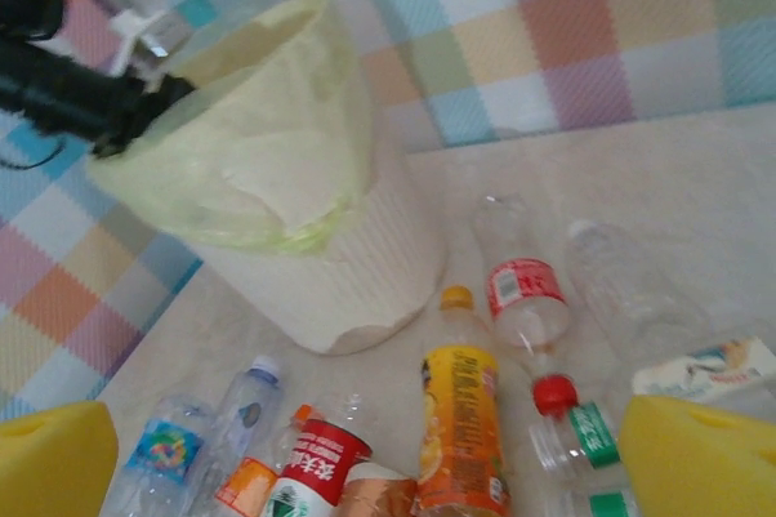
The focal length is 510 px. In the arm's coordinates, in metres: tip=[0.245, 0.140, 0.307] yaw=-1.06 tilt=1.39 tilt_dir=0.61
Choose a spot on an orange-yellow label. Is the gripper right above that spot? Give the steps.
Orange-yellow label: pixel (462, 460)
Spot straight below the gripper: below the picture
Offset right in the picture ≈ -0.057 m
Offset up in the picture ≈ 0.120 m
Picture right, in the arm's axes = (cos(yaw), sin(yaw)) = (cos(-1.06), sin(-1.06)) = (0.489, -0.872)
Picture up, in the arm's axes = (-sin(yaw), cos(yaw)) = (0.872, 0.489)
Move = offset right · picture right + offset up · picture up = -0.057 · (0.489, -0.872) + 0.120 · (0.872, 0.489) = (0.077, 0.108) m
Goal = tip + move = (0.245, 0.140) + (0.077, 0.108) = (0.322, 0.248) m
Distance to move = √(0.077² + 0.108²) = 0.133 m
Lined up (within 0.02 m)? 0.133 ≥ 0.02, so no
